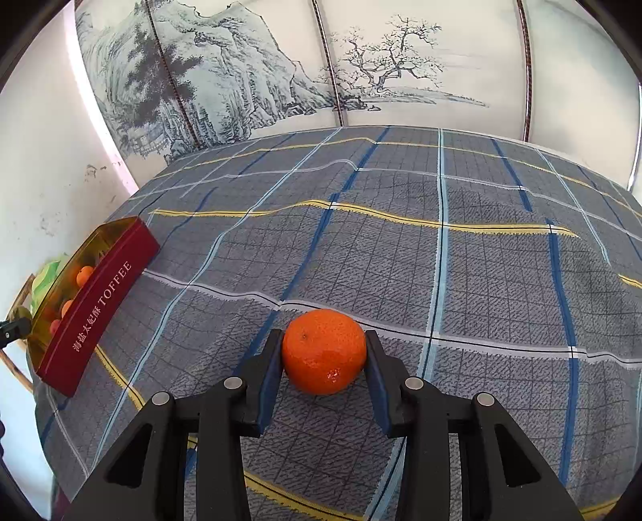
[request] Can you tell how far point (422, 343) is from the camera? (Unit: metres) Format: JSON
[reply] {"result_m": 0.131}
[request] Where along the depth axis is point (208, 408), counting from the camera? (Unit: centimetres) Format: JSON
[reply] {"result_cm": 6.1}
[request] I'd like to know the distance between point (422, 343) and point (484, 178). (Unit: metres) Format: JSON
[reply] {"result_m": 0.237}
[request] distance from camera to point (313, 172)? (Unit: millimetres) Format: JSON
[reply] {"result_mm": 314}
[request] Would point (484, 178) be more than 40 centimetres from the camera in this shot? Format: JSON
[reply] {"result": false}
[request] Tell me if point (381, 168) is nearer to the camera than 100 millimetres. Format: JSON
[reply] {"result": false}
